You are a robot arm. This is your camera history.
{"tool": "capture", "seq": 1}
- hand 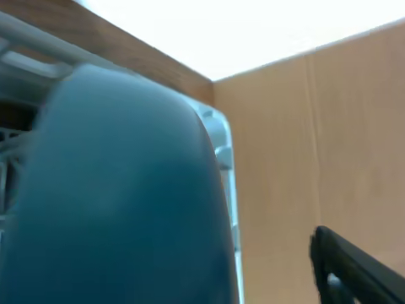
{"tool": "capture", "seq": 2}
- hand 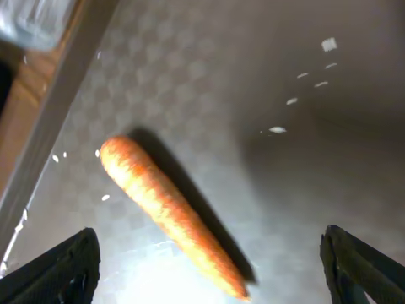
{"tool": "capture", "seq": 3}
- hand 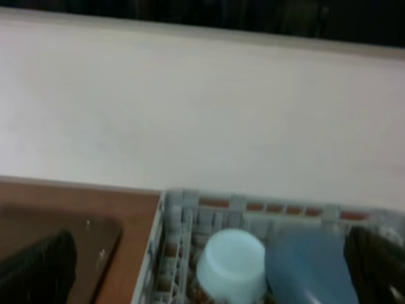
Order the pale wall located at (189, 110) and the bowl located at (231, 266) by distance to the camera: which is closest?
bowl
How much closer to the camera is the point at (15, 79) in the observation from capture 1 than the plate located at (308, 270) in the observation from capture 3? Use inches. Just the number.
7.4
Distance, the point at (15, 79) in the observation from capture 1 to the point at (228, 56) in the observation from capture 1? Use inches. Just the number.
12.7
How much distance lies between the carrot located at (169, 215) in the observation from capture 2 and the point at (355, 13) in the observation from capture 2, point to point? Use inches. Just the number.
6.3
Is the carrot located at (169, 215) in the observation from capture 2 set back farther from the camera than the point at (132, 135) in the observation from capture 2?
No.
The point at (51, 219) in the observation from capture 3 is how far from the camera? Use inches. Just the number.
22.1
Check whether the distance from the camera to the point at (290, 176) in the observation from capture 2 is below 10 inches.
Yes.
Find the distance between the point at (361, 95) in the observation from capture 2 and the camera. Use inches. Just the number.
6.1
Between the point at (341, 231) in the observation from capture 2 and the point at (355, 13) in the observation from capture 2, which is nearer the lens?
point at (341, 231) in the observation from capture 2
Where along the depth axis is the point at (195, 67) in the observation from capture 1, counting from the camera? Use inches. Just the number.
18.5
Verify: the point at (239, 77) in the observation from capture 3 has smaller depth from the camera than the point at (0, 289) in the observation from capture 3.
No.
